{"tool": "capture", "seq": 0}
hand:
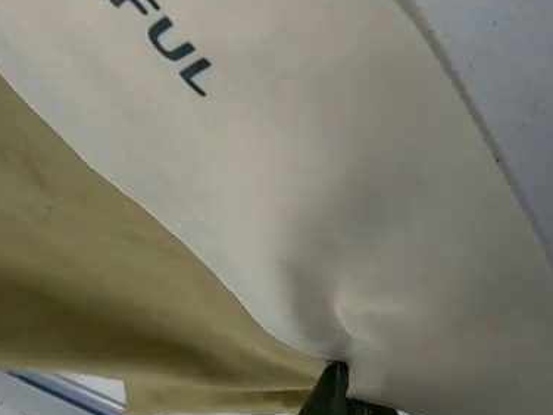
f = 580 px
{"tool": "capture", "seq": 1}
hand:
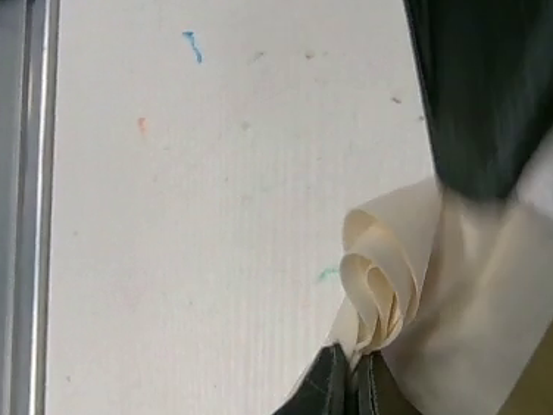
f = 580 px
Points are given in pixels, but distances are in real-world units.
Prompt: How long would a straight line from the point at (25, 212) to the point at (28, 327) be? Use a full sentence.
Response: The Euclidean distance from the point at (25, 212) to the point at (28, 327) measures 5.0 centimetres.

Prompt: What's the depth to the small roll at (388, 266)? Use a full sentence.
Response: The photo places the small roll at (388, 266) at a depth of 12.8 centimetres.

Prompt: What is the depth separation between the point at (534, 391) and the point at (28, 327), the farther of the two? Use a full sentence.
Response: The extra depth of the point at (28, 327) over the point at (534, 391) is 12.7 centimetres.

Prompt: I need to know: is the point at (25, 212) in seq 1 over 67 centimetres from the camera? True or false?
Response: false

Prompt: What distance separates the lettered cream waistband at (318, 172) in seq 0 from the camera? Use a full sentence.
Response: Measured from the camera, the lettered cream waistband at (318, 172) in seq 0 is 8.6 centimetres away.

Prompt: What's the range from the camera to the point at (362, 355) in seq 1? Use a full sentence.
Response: Relative to the camera, the point at (362, 355) in seq 1 sits at a depth of 13.0 centimetres.

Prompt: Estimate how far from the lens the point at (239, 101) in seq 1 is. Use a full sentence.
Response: The point at (239, 101) in seq 1 has a depth from the camera of 20.6 centimetres.

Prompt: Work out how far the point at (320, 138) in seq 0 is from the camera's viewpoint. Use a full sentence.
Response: The distance between the lens and the point at (320, 138) in seq 0 is 8.0 centimetres.

